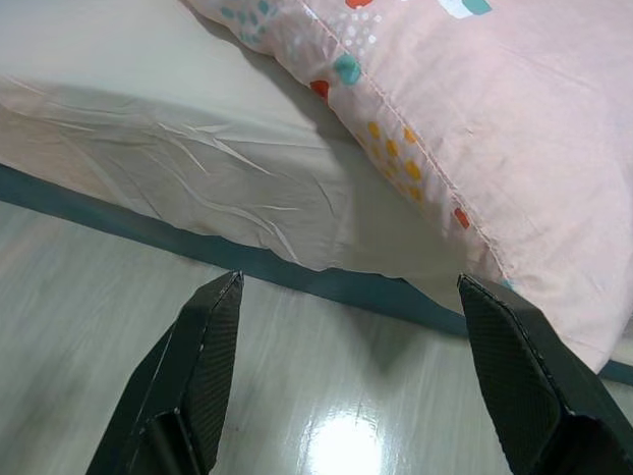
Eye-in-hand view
Operator: Which is nearest the camera out of pixel (350, 401) and pixel (214, 456)?
Robot: pixel (214, 456)
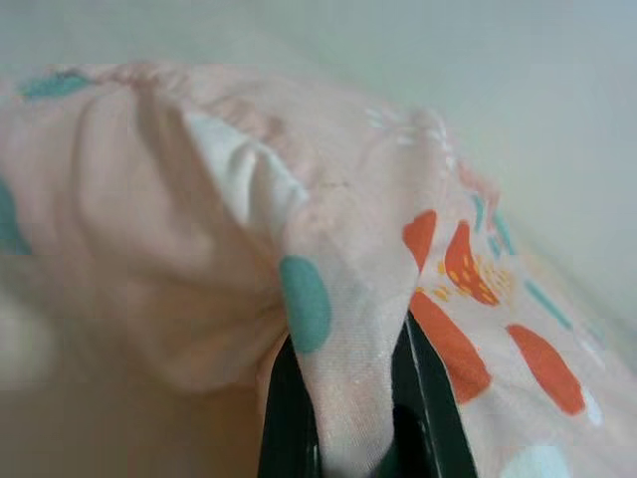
Operator: Which is nearest the camera out of pixel (486, 370) and pixel (335, 296)?
Robot: pixel (335, 296)
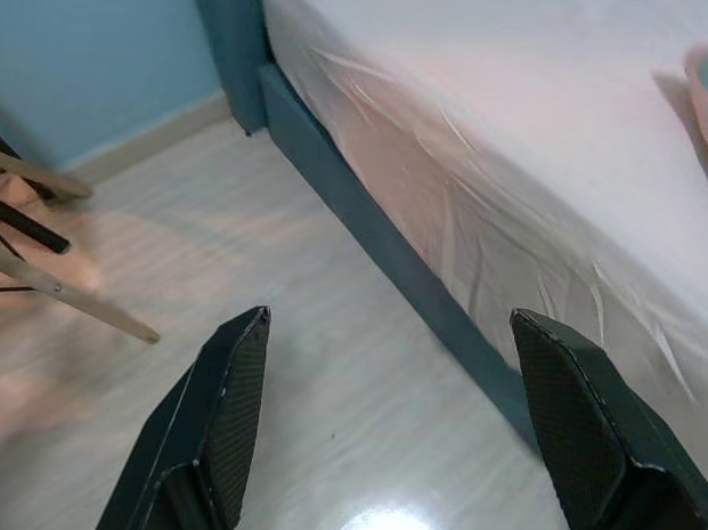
Operator: Which is nearest the camera out of pixel (620, 98) and pixel (633, 454)?
Robot: pixel (633, 454)
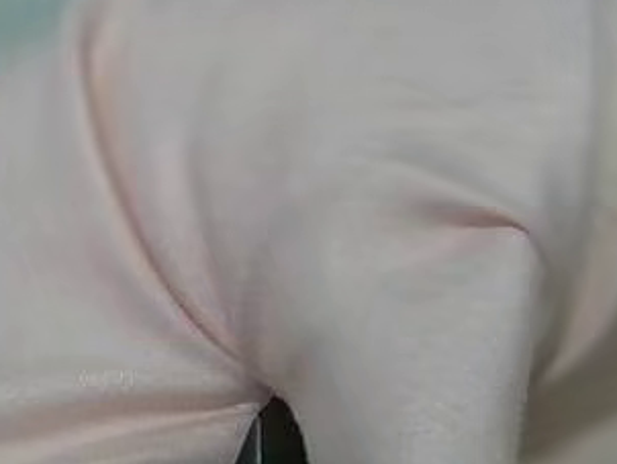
Operator: Which is nearest the camera out of pixel (489, 291) and pixel (317, 31)?
Robot: pixel (489, 291)
